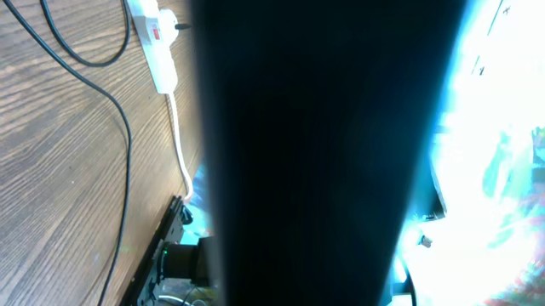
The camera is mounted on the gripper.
Query: What distance separates the surface at (38, 45) from the camera? A rough figure will do.
Result: 285 millimetres
Query: quick check: the surface at (137, 240) or the surface at (41, 272) closer to cam?
Result: the surface at (41, 272)
Query: The surface at (71, 227) or the surface at (488, 90), which one's closer?
Result: the surface at (71, 227)
Query: Does the surface at (53, 144) sit beyond the 100 millimetres mark from the camera? Yes or no?
Result: yes
